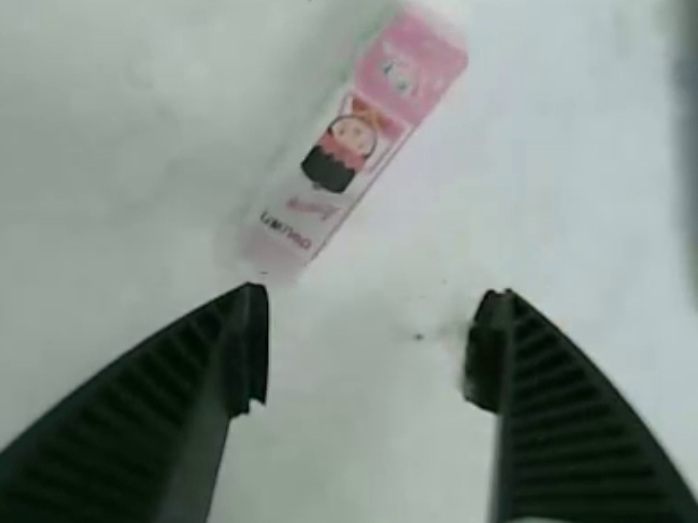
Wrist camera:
The pink eraser seen at 410,63 is approximately 17 mm in width.
Measured from the camera, the pink eraser seen at 410,63 is 165 mm away.
The actual length of the pink eraser seen at 410,63 is close to 70 mm.
